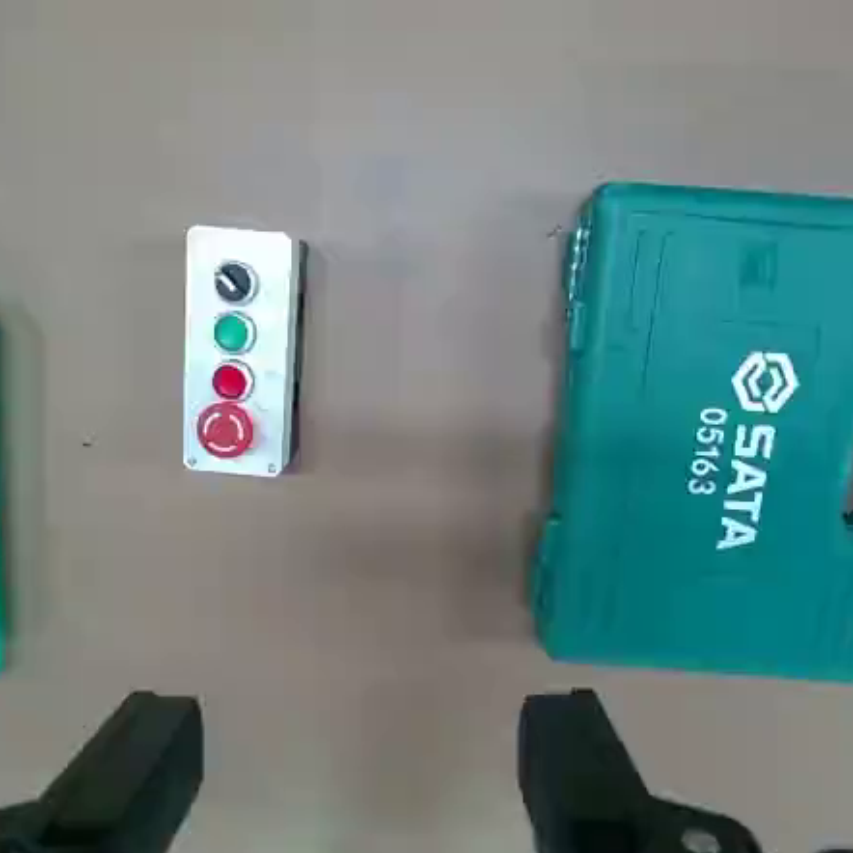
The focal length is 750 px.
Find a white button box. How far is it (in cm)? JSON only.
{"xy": [199, 346], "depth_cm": 51.5}
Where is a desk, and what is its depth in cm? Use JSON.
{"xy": [388, 58], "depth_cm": 53.0}
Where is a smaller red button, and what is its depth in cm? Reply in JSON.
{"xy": [232, 383], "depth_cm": 51.4}
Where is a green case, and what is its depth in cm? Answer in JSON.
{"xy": [697, 628], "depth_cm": 55.1}
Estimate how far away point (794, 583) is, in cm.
54.3
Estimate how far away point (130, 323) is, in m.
0.582
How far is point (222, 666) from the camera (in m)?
0.653
